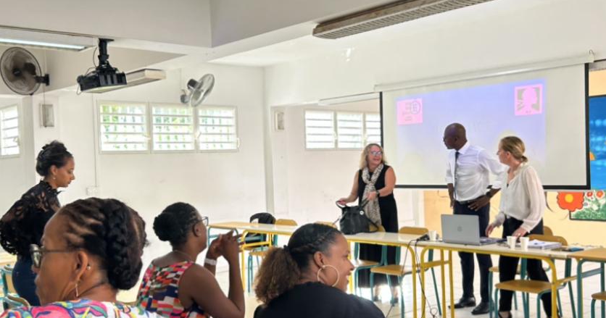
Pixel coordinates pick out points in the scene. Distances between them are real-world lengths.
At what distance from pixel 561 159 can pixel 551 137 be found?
24 cm

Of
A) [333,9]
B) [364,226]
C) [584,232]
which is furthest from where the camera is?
[584,232]

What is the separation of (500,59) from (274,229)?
2998 millimetres

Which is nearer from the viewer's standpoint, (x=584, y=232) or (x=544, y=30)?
(x=544, y=30)

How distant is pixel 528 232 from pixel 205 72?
5.16 meters

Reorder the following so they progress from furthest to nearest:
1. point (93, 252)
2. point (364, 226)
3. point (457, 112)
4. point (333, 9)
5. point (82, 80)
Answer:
point (457, 112), point (364, 226), point (82, 80), point (333, 9), point (93, 252)

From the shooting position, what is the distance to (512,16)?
21.4 feet

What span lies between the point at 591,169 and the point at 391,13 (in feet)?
18.5

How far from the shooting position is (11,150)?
25.1 ft

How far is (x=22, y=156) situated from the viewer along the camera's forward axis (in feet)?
23.6

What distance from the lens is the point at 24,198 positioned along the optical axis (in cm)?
321

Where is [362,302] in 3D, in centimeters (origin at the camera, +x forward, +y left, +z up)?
(197, -19, -46)

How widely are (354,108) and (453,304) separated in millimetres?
5366

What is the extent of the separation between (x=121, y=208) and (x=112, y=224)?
2.2 inches

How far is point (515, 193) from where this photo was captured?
5.09 meters

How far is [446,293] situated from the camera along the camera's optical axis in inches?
264

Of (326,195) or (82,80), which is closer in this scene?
(82,80)

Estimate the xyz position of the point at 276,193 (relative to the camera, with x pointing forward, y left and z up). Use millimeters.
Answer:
(9213, 400, -525)

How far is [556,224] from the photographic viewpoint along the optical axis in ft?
28.9

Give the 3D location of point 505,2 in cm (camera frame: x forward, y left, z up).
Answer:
(610, -195, 151)

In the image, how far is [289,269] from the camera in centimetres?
207

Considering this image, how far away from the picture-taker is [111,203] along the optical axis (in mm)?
1295

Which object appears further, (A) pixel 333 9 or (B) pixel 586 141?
(B) pixel 586 141
